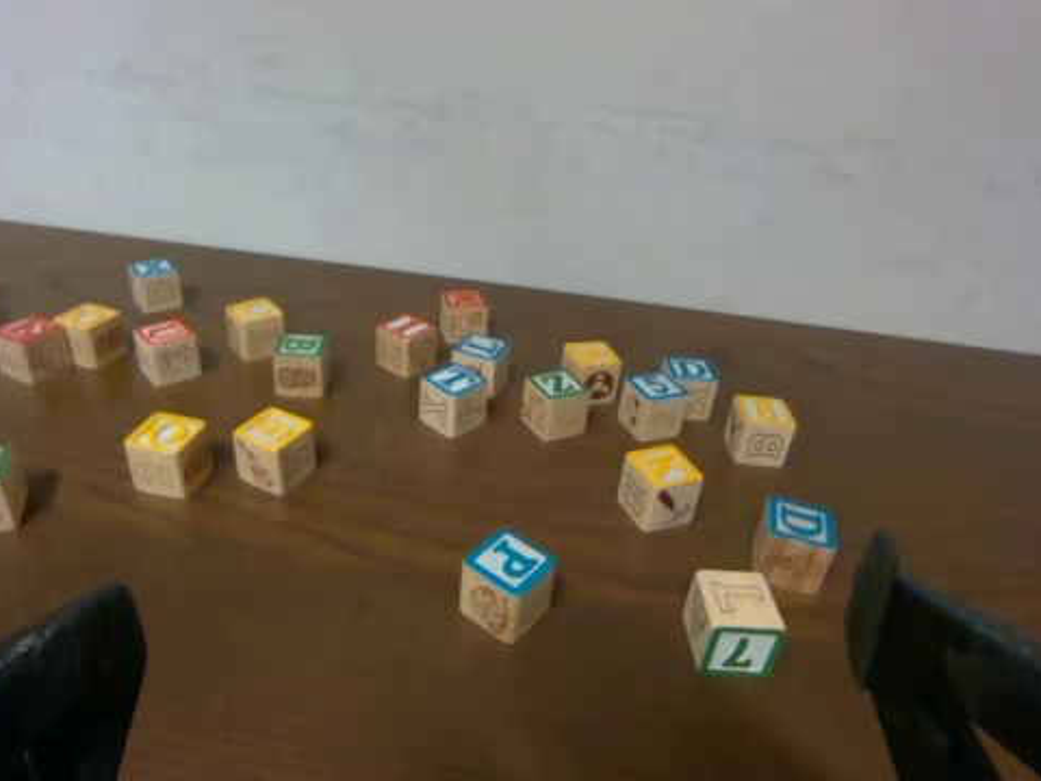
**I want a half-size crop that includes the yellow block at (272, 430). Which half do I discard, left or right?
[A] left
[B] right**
B

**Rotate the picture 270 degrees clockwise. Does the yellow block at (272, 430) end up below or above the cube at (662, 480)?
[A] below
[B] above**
A

